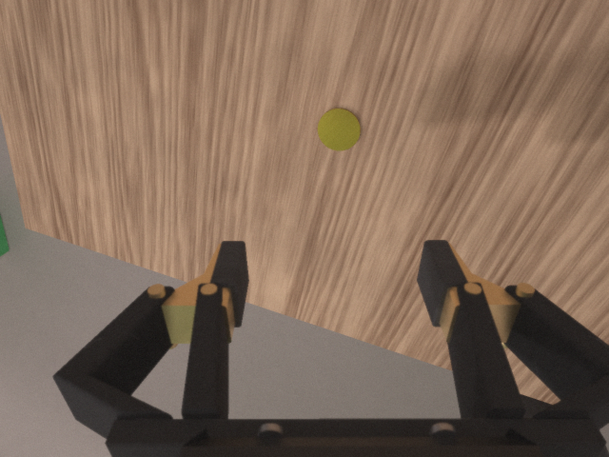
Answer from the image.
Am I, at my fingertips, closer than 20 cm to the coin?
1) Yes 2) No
1
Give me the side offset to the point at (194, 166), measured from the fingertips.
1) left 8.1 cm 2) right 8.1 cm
1
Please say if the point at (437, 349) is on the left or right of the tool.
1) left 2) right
2
